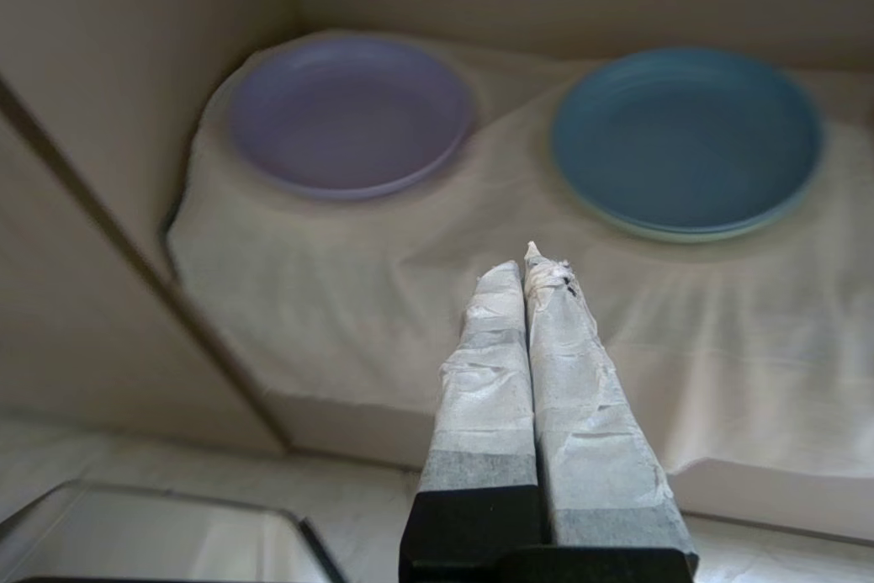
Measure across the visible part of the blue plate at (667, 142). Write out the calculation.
Actual span ~ 18.7 cm
Opposite edges: (552, 128), (818, 161)
Span in the image = sqrt((818 - 552)**2 + (161 - 128)**2) = 268 px
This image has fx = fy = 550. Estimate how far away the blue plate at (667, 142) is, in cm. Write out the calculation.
Depth = focal length * actual span / span in the image = 550 * 18.7 / 268 = 38.4 cm
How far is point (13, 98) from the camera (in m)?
0.306
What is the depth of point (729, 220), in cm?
36.3
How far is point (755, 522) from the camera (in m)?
0.705
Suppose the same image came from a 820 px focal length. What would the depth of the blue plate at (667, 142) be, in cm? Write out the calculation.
Depth = focal length * actual span / span in the image = 820 * 18.7 / 268 = 57.2 cm
